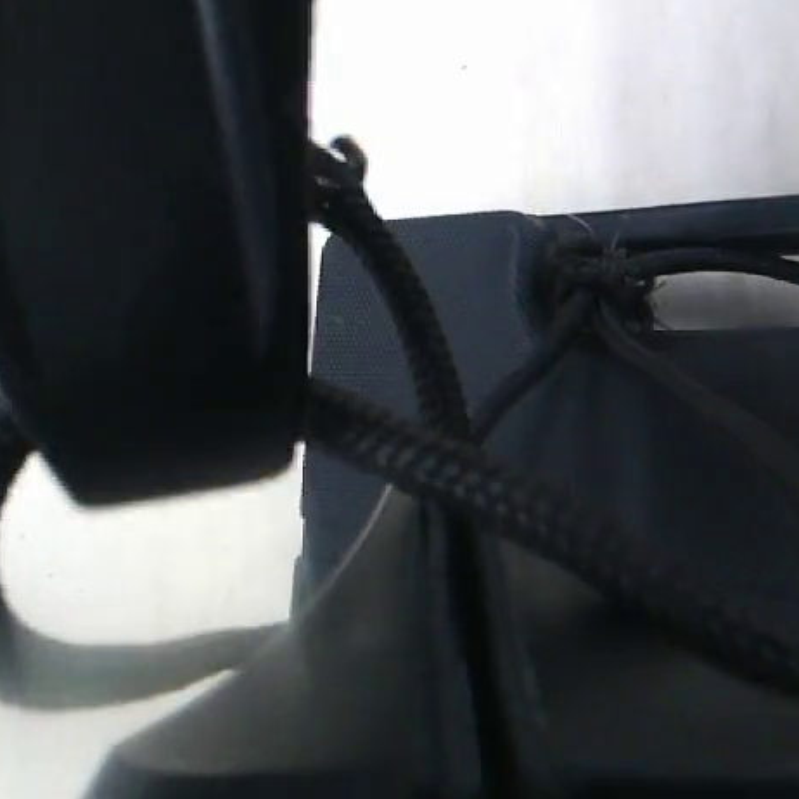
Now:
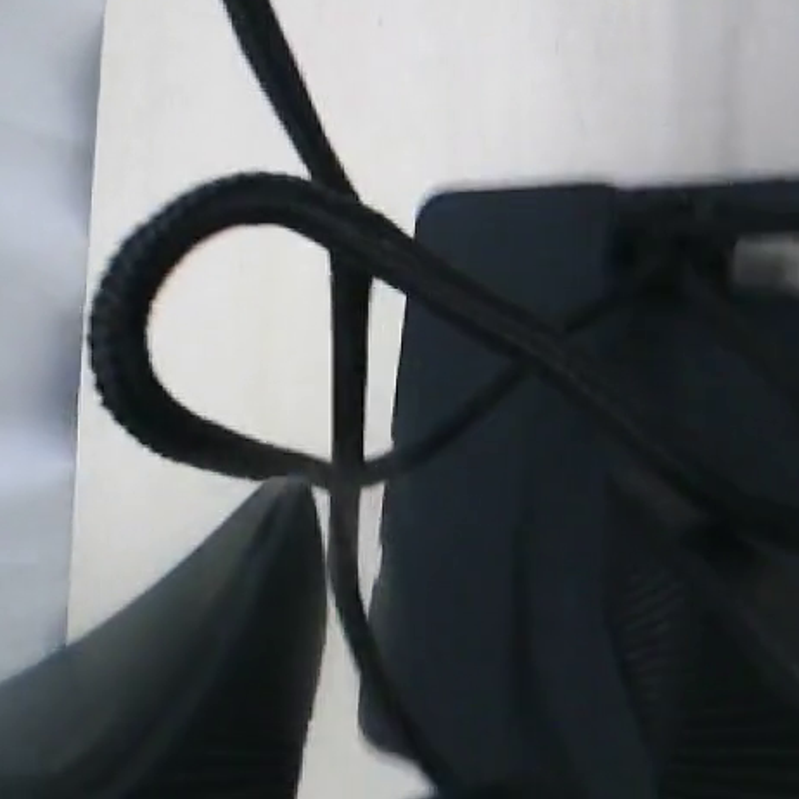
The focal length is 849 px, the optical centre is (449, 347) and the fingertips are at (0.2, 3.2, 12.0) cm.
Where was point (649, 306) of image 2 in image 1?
[572, 353]
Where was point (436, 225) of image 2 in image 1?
[339, 268]
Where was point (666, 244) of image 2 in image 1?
[586, 283]
